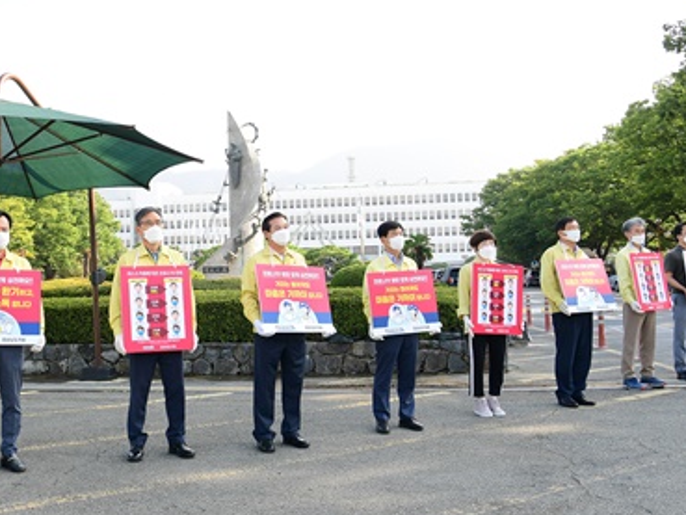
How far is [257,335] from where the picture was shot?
657 centimetres

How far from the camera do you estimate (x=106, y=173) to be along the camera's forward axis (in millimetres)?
9326

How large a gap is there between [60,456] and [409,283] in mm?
3398

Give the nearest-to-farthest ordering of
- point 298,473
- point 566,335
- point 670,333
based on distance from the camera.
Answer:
1. point 298,473
2. point 566,335
3. point 670,333

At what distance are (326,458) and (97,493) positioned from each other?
184cm

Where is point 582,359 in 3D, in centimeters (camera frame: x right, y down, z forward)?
(254, 109, 866)

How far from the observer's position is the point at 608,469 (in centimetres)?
584

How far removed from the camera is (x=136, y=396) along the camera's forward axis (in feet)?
20.0

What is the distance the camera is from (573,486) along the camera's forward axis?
5.39 meters

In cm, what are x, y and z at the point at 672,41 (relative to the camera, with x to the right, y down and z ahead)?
(1067, -705, 2675)

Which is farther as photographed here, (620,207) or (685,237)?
(620,207)

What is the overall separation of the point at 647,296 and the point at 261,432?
5.51 m

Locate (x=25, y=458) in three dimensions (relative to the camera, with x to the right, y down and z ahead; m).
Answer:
(-2.57, 1.63, 6.09)

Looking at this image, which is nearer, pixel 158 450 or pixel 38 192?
pixel 158 450

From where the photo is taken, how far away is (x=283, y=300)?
21.5 ft

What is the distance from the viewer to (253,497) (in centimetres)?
502

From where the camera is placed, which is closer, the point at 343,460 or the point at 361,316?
the point at 343,460

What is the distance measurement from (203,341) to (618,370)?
5.93 metres

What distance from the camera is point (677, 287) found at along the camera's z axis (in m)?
10.4

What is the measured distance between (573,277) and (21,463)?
5868 mm

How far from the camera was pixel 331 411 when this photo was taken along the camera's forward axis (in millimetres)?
8244

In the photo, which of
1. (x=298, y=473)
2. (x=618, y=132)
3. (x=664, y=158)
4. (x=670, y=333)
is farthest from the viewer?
(x=618, y=132)

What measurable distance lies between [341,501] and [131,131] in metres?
4.04
